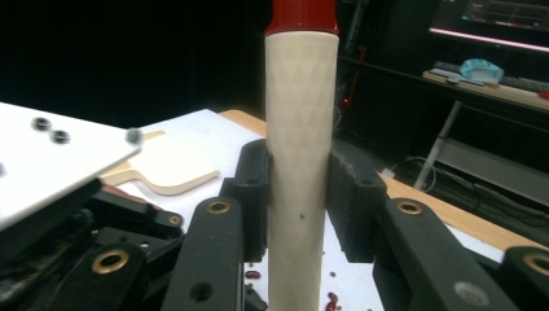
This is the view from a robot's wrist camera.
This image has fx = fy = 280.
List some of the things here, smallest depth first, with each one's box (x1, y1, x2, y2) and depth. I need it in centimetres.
- wooden cutting board: [101, 131, 220, 196], 45.7 cm
- computer monitor: [430, 0, 549, 56], 128.8 cm

